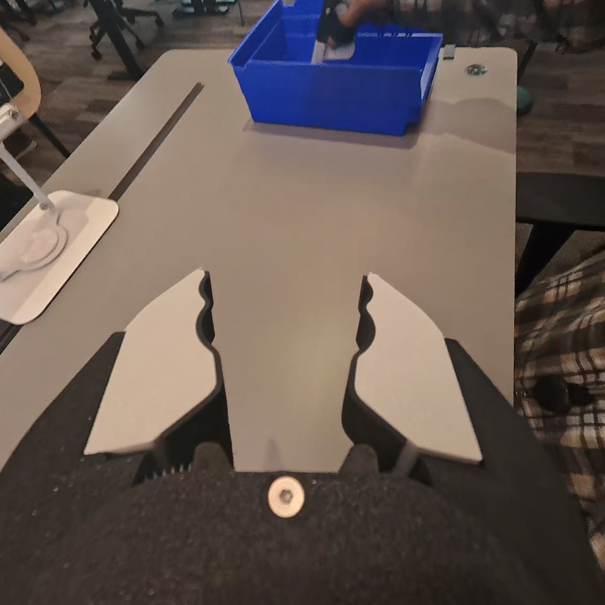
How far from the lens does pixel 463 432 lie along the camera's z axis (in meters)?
0.07

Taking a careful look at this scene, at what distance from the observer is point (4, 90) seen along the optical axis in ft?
1.05

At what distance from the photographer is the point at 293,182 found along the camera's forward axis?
442 mm

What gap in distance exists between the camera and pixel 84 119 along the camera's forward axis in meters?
1.98

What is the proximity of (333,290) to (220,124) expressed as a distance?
0.41m

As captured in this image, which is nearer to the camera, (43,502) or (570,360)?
(43,502)

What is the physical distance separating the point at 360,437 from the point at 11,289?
0.55m

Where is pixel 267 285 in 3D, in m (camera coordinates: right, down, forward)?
(-0.045, -0.022, 0.367)

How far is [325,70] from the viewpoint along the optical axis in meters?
0.40

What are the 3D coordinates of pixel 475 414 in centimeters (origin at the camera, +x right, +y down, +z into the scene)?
(4.0, 2.6, 7.1)

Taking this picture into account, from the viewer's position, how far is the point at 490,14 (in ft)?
1.11

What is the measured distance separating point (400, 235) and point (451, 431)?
347mm

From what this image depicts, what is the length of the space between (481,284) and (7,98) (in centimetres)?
59.4

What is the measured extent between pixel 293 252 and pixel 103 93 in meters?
2.75

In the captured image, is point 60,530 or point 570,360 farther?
point 570,360

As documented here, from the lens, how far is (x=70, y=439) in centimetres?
5.9

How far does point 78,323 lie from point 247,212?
0.27m

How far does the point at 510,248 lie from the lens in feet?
1.17

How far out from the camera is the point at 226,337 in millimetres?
342

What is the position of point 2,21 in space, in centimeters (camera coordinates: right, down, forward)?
(-311.8, -292.0, 281.7)
